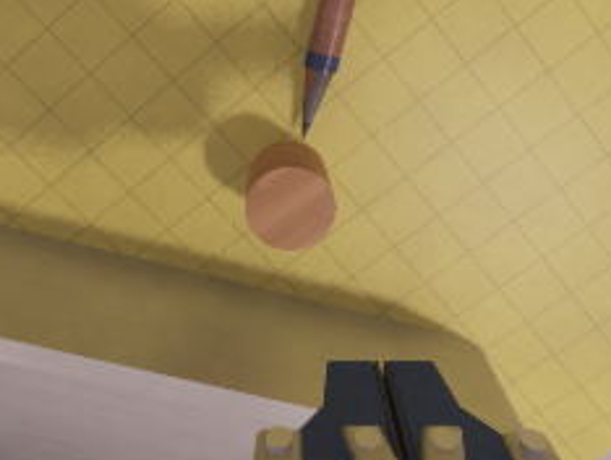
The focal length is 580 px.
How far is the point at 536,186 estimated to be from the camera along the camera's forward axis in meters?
0.215

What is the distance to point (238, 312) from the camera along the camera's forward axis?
0.210m

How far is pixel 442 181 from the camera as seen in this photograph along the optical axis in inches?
8.35

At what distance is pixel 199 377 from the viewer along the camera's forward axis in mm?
177

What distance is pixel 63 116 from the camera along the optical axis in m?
0.192

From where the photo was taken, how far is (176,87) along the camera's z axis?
0.190 meters

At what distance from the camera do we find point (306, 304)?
22.8 cm
